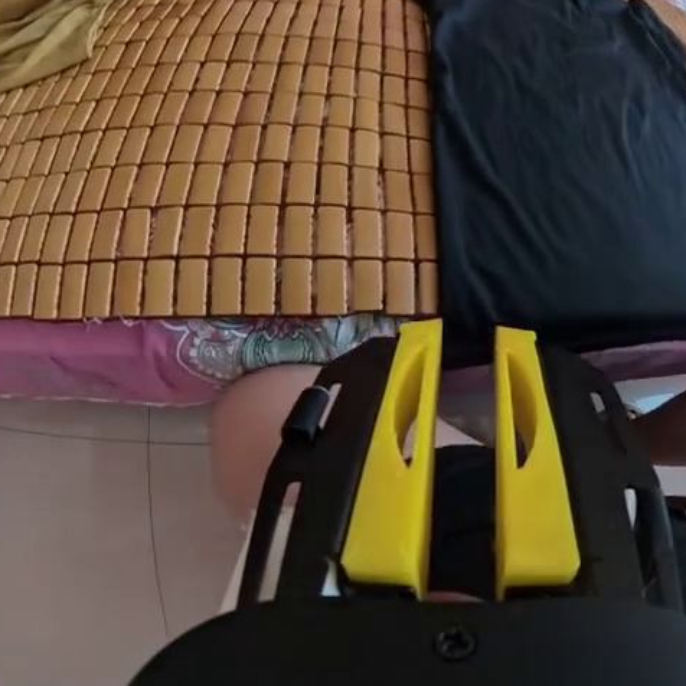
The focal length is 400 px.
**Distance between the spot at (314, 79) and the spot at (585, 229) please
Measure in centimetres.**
I'd say 28.6 centimetres.

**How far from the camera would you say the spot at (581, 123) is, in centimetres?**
I'd say 34.7 centimetres.

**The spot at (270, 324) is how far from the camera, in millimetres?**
I'd say 289 millimetres.

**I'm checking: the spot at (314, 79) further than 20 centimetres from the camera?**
yes

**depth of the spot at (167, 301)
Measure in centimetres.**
Looks like 27.7 centimetres.

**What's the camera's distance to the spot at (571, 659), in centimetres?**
It's 3.8 centimetres away.

